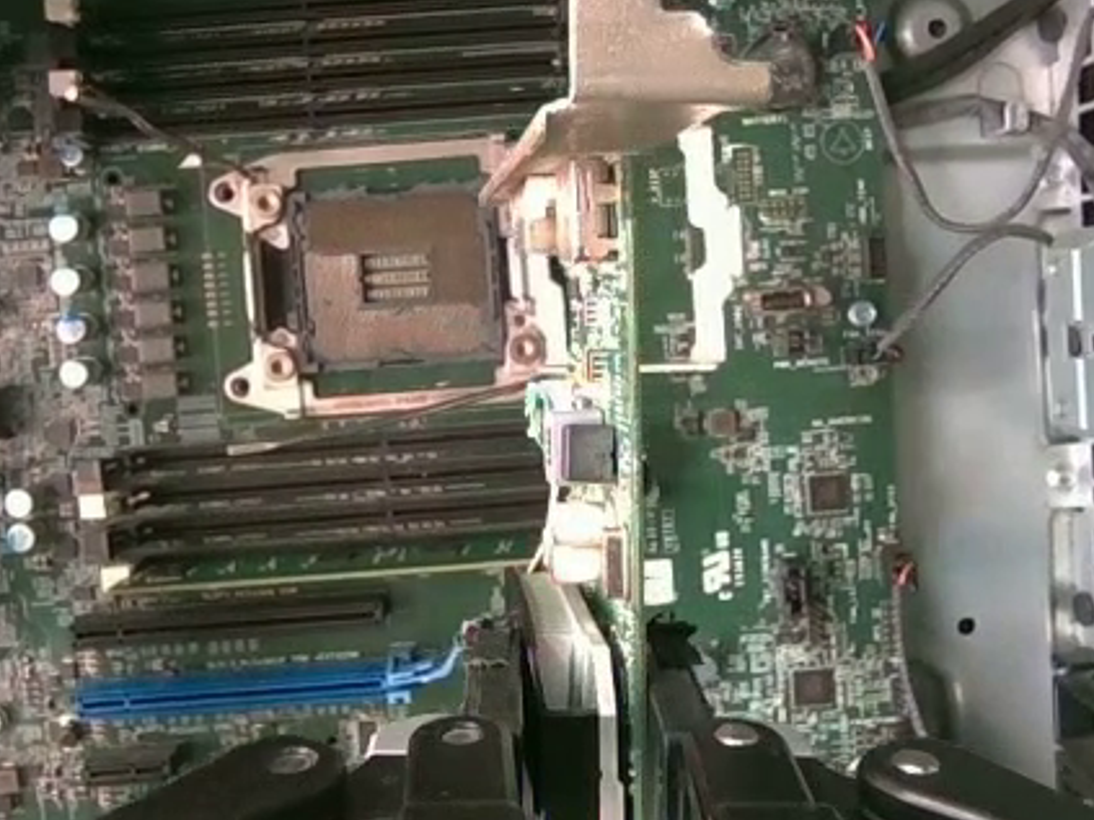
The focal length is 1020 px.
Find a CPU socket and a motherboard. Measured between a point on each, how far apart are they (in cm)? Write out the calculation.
CPU socket: pixel (384, 285), depth ≈ 29.2 cm
Motherboard: pixel (241, 410), depth ≈ 29.4 cm
Offset in the image plane ≈ 5.5 cm
Depth offset = 29.4 − 29.2 = 0.2 cm
Distance = √(offset in the image plane² + depth offset²) = √(5.5² + 0.2²) = 5.5 cm
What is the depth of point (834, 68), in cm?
29.5
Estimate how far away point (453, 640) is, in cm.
29.9
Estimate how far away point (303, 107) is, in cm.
28.9
